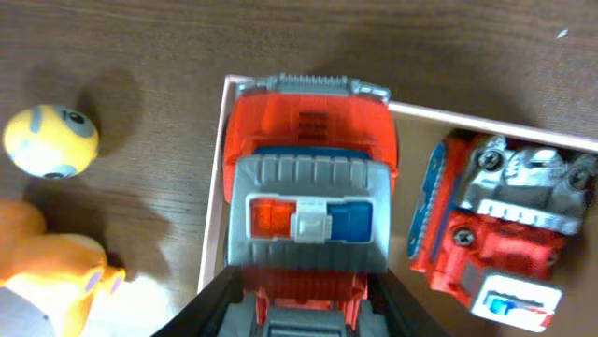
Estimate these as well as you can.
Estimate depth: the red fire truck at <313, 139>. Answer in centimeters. The red fire truck at <313, 139> sits about 9.4cm away.
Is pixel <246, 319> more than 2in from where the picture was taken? yes
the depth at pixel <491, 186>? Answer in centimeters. Pixel <491, 186> sits about 15.5cm away.
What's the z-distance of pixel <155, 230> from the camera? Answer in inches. About 10.7in.
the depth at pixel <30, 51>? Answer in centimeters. Approximately 26.7cm.
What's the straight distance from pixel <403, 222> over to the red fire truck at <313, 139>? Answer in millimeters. It comes to 161mm.
